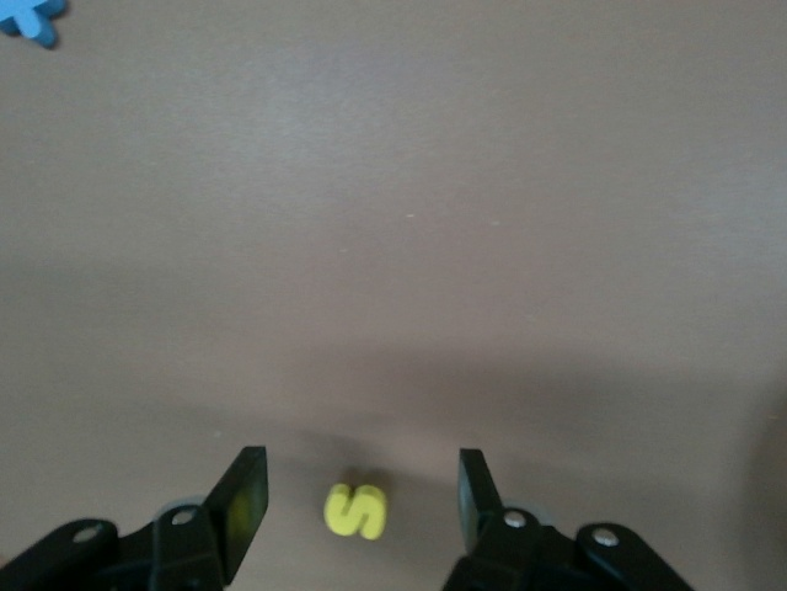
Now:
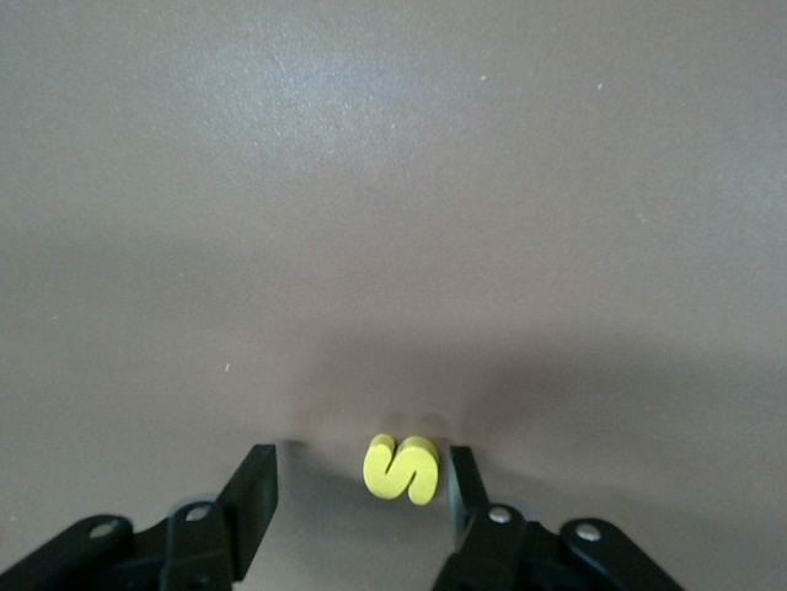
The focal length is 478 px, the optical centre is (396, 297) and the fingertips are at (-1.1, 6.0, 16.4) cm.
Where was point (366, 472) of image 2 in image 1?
[326, 511]
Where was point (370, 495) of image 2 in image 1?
[332, 532]
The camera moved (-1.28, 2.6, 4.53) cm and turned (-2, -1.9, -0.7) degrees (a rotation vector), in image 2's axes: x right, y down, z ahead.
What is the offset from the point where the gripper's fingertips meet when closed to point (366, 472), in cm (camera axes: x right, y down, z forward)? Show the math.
In image 1: (326, 511)
Lens distortion: small
Without the rotation = (326, 511) rotated by (2, 1.9, 0.7) degrees = (341, 490)
Shift in x = 341 - 366 = -25 px
Pixels from centre = 341 - 396 = -55 px
Depth = (focal length * move right - pixels from centre * move ahead) / shift = (478 * (-1.28) - (-55) * 4.53) / (-25) = (-611.84 - (-249.15)) / (-25) = -362.69 / (-25) = 14.5 cm
Right of the camera = (x - centre x) * depth / focal length = (366 - 396) * 14.5 / 478 = -0.9 cm
Down from the camera = (y - centre y) * depth / focal length = (472 - 297) * 14.5 / 478 = 5.3 cm
From the fingertips = (right, down, depth) - fingertips = (-0.9, 5.3, 14.5) - (-1.1, 6.0, 16.4) = (0.2, -0.7, -1.9) cm
Between the fingers? yes
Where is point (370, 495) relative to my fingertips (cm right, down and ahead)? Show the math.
In image 1: (332, 532)
Lens distortion: small
Without the rotation = (332, 532) rotated by (2, 1.9, 0.7) degrees = (346, 510)
Shift in x = 346 - 370 = -24 px
Pixels from centre = 346 - 396 = -50 px
Depth = (focal length * move right - pixels from centre * move ahead) / shift = (478 * (-1.28) - (-50) * 4.53) / (-24) = (-611.84 - (-226.5)) / (-24) = -385.34 / (-24) = 16.1 cm
Right of the camera = (x - centre x) * depth / focal length = (370 - 396) * 16.1 / 478 = -0.9 cm
Down from the camera = (y - centre y) * depth / focal length = (495 - 297) * 16.1 / 478 = 6.7 cm
From the fingertips = (right, down, depth) - fingertips = (-0.9, 6.7, 16.1) - (-1.1, 6.0, 16.4) = (0.2, 0.7, -0.3) cm
Between the fingers? yes
